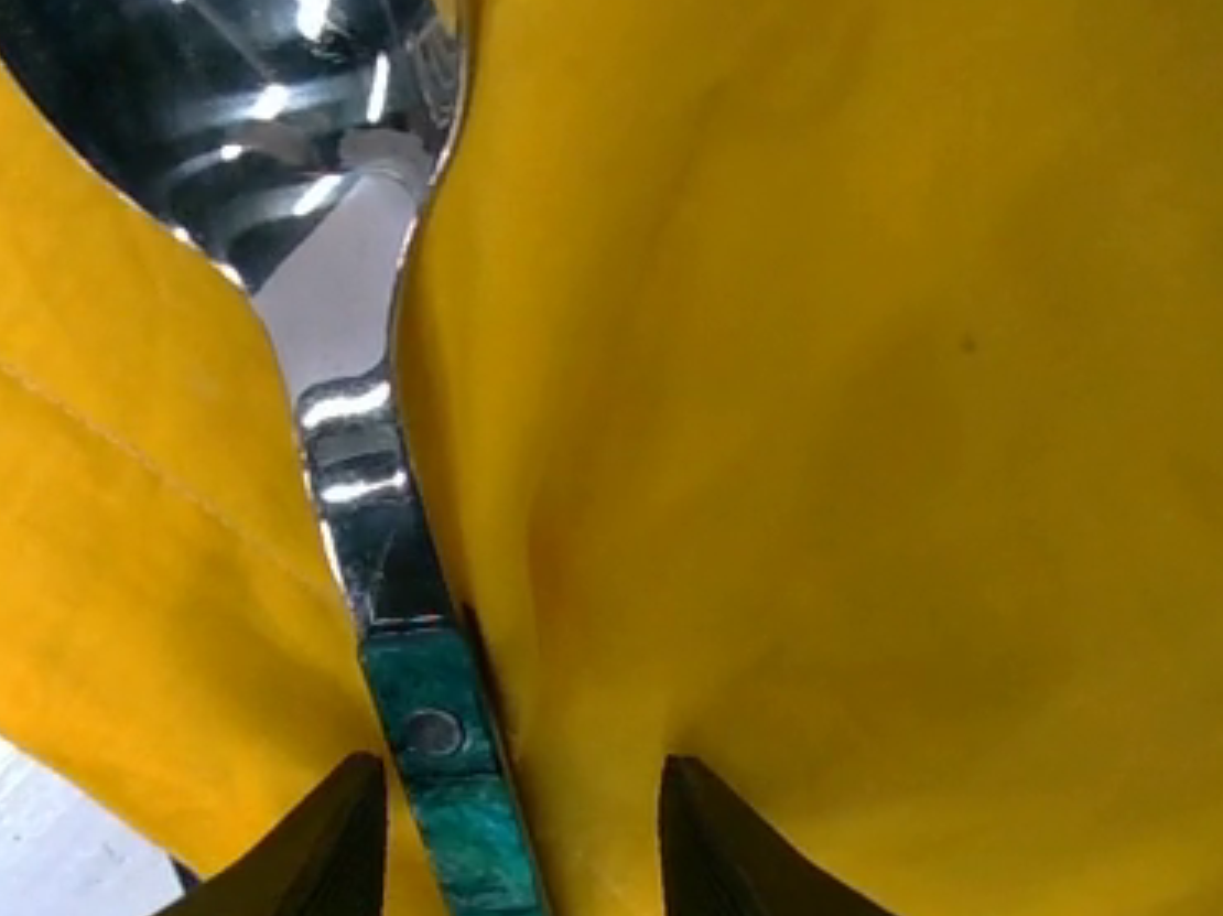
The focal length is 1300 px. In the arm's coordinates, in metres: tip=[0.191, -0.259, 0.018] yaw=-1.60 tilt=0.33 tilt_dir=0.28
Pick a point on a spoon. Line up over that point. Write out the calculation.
Spoon: at (229, 14)
Where the gripper would land: (516, 801)
Offset right in the picture ≈ -0.019 m
Offset up in the picture ≈ 0.082 m
Picture right, in the arm's axes = (cos(yaw), sin(yaw)) = (cos(-1.60), sin(-1.60)) = (-0.029, -1.000)
Picture up, in the arm's axes = (-sin(yaw), cos(yaw)) = (1.000, -0.029)
Move = offset right × picture right + offset up × picture up = -0.019 × (-0.029, -1.000) + 0.082 × (1.000, -0.029) = (0.083, 0.017) m
New position = tip + move = (0.191, -0.259) + (0.083, 0.017) = (0.274, -0.242) m
Distance to move = √(0.083² + 0.017²) = 0.085 m
Already lined up (within 0.02 m)? 0.085 ≥ 0.02, so no
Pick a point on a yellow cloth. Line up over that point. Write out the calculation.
Yellow cloth: at (973, 421)
Where the gripper would land: (516, 801)
Offset right in the picture ≈ 0.044 m
Offset up in the picture ≈ 0.047 m
Picture right, in the arm's axes = (cos(yaw), sin(yaw)) = (cos(-1.60), sin(-1.60)) = (-0.029, -1.000)
Picture up, in the arm's axes = (-sin(yaw), cos(yaw)) = (1.000, -0.029)
Move = offset right × picture right + offset up × picture up = 0.044 × (-0.029, -1.000) + 0.047 × (1.000, -0.029) = (0.046, -0.045) m
New position = tip + move = (0.191, -0.259) + (0.046, -0.045) = (0.237, -0.304) m
Distance to move = √(0.046² + (-0.045)²) = 0.064 m
Already lined up (within 0.02 m)? 0.064 ≥ 0.02, so no
